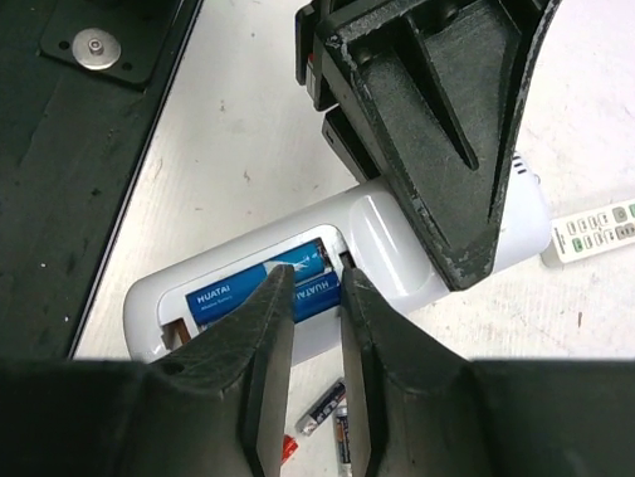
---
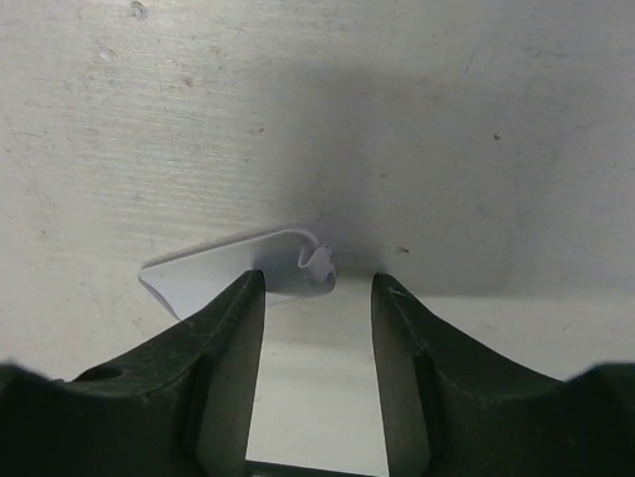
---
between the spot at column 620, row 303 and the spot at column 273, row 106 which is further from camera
the spot at column 620, row 303
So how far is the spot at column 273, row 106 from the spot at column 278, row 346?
roughly 93 millimetres
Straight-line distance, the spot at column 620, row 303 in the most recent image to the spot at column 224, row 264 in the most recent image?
roughly 118 millimetres
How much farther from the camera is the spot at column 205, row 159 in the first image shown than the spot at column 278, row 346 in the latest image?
156 millimetres
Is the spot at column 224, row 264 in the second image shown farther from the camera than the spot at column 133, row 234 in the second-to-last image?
nope
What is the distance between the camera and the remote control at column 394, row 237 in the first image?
roughly 153 millimetres
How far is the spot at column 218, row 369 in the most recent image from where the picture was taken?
roughly 85 millimetres
